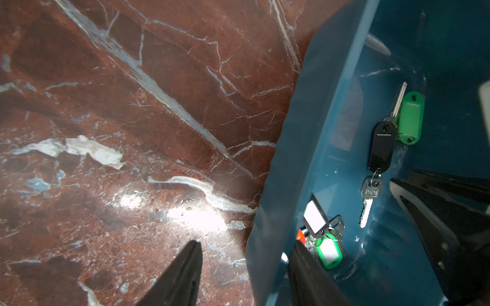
the black-tagged key seen at (x=385, y=132) separation from fingertips: 165 millimetres.
the green-tagged key seen at (x=411, y=117) offset from gripper (L/R): Right by 161 millimetres.
TCP approach offset of the green-tagged key seen at (x=411, y=117): 100 millimetres.
